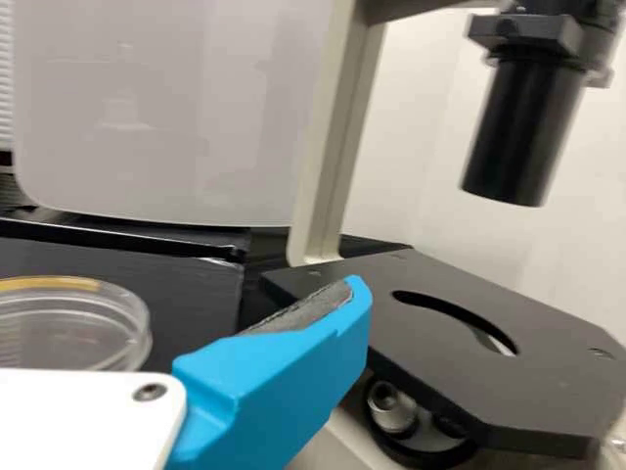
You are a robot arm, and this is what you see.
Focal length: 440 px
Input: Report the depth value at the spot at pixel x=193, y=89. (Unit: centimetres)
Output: 38.0 cm
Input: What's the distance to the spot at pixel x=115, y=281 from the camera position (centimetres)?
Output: 28.2 cm
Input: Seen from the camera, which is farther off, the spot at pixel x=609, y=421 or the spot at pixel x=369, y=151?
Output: The spot at pixel x=369, y=151
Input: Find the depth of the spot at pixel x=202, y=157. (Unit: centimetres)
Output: 40.1 cm
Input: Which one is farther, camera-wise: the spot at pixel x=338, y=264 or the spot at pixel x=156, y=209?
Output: The spot at pixel x=156, y=209
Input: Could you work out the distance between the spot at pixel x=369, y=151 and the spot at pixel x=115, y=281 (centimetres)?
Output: 70.7 cm
